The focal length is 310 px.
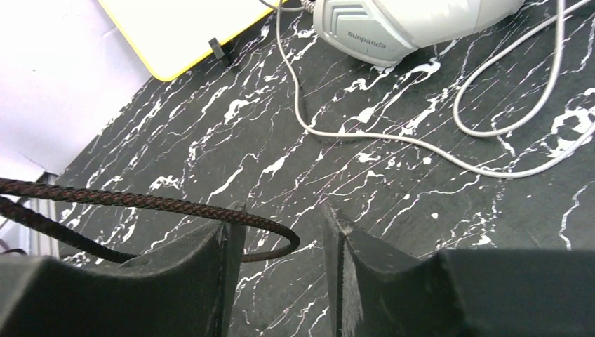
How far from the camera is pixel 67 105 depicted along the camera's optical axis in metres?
0.55

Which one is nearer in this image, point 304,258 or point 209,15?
point 304,258

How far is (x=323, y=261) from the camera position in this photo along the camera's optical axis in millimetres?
86

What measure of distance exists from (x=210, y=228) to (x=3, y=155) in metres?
0.67

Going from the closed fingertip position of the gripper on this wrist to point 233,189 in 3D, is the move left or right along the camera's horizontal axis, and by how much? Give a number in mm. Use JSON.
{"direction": "left", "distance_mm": 67}

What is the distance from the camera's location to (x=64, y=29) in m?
0.49

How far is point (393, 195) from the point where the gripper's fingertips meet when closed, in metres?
0.14

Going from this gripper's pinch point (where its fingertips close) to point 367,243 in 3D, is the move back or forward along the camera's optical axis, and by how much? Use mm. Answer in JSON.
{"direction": "back", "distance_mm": 59}

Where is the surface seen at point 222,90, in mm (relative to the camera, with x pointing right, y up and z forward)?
(-110, 119, 444)

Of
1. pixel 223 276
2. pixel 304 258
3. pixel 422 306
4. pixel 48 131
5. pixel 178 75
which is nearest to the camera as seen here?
pixel 422 306

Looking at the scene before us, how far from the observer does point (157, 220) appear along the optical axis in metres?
0.39

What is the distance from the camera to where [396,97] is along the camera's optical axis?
30.0cm

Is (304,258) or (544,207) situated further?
(304,258)

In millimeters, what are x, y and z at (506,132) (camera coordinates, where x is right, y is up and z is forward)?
(165, 31, 238)

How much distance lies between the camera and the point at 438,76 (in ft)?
0.94

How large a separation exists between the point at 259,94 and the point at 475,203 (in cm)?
28.3

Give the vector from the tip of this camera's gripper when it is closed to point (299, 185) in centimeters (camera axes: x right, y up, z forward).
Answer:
(0.9, 0.3, 16.1)

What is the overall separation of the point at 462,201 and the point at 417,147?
6.1cm

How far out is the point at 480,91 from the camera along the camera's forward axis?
0.861 ft

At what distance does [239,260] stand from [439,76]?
267mm

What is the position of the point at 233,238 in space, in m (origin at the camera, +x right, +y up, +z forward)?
(-0.020, -0.021, 0.095)

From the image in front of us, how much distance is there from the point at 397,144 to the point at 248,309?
0.20 m

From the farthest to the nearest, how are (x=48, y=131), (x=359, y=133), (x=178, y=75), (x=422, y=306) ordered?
1. (x=48, y=131)
2. (x=178, y=75)
3. (x=359, y=133)
4. (x=422, y=306)

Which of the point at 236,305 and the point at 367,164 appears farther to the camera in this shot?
the point at 367,164

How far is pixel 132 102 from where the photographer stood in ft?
1.86

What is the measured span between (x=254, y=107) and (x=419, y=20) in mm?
218

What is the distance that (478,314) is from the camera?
30mm
